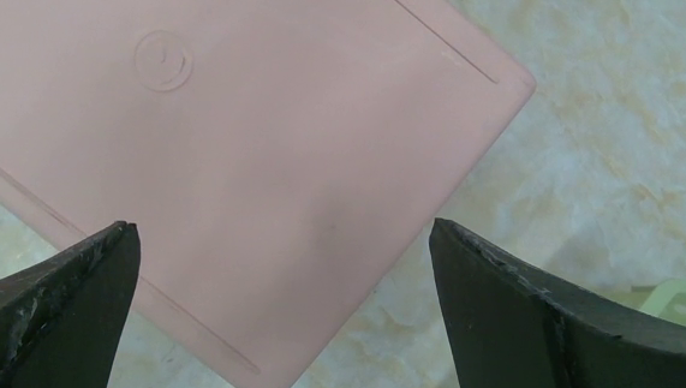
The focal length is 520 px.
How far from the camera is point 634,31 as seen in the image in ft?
1.460

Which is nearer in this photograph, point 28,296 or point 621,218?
point 28,296

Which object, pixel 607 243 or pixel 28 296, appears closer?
pixel 28 296

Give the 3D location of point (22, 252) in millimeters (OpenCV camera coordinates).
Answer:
(-184, 34, 284)

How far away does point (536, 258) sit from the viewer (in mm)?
385

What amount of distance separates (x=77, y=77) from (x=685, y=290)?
13.37 inches

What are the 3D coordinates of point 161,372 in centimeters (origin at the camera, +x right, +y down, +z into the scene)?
(-10.6, 10.4, 29.9)

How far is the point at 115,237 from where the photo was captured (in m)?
0.126

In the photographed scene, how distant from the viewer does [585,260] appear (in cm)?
39.7

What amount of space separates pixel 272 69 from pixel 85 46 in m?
0.080

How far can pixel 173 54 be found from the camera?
211mm

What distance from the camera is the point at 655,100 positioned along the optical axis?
44.0cm

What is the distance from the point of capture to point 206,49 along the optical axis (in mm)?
212

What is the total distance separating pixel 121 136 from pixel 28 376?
14.7 cm

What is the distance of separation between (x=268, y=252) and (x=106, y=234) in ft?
0.344

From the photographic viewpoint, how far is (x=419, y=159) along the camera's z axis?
0.228 metres

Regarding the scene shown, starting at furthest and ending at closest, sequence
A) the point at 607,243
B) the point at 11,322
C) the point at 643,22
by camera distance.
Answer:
1. the point at 643,22
2. the point at 607,243
3. the point at 11,322

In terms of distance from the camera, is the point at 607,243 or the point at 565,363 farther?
the point at 607,243

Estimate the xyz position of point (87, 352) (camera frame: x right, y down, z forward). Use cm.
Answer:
(-5.5, 3.4, 10.9)

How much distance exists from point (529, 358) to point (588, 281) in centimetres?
33.5

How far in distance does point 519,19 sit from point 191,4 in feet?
0.955

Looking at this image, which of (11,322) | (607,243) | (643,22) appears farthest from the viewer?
(643,22)

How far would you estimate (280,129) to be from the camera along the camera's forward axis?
220 mm
